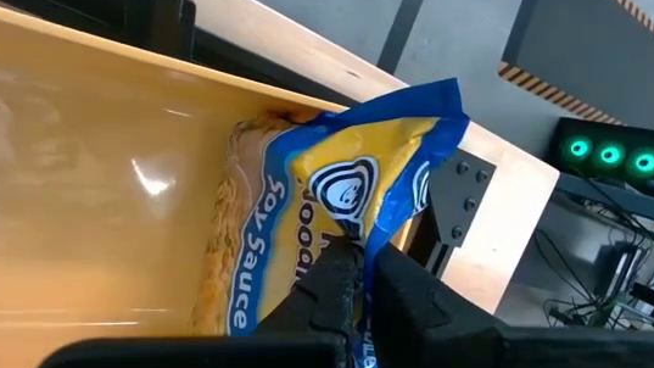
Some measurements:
[request] Quick one: depth of the spot at pixel x=113, y=258 in mm?
[reply] 187 millimeters
[request] Quick one: depth of the yellow-blue Maruchan packet at pixel x=328, y=198 in mm?
[reply] 100 millimeters
[request] Quick one: depth of the spot at pixel x=580, y=81 in mm?
[reply] 1698 millimeters
[request] Quick one: depth of the spot at pixel x=637, y=277 in mm?
[reply] 1977 millimeters
[request] Quick one: depth of the spot at pixel x=184, y=285 in mm?
[reply] 208 millimeters
